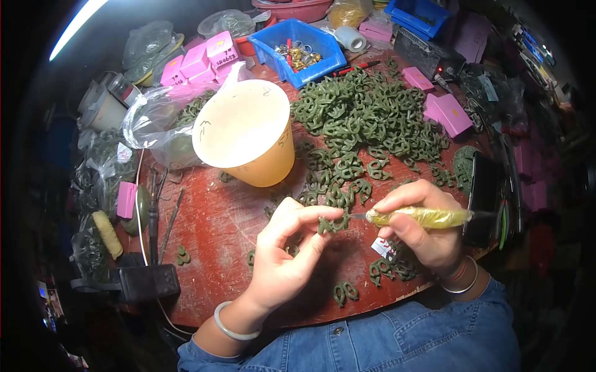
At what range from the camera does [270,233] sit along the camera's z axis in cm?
18.0

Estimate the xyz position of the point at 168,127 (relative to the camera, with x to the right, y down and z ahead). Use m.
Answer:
(-0.291, -0.142, 0.304)

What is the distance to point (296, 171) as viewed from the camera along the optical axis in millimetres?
289

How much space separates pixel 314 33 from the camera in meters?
0.284

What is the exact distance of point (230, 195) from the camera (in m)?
0.293

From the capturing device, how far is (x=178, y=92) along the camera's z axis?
249 millimetres

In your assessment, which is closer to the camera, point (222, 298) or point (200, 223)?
point (222, 298)

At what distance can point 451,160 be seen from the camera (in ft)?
0.915

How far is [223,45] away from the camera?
0.707 ft

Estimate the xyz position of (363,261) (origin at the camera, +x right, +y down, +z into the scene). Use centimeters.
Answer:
(8.2, 9.6, 25.7)

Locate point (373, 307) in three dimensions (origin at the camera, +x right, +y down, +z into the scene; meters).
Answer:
(0.100, 0.169, 0.240)

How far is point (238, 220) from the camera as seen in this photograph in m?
0.283

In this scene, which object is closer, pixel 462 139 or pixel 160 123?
pixel 160 123

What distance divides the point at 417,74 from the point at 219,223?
491 mm

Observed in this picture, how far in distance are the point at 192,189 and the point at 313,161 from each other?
22.1 cm

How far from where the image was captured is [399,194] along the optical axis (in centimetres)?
14.8

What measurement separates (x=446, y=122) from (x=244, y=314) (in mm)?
431

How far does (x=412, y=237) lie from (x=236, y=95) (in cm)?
25.7

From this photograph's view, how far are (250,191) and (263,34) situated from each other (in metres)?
0.341

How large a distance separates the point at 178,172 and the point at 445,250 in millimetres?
425
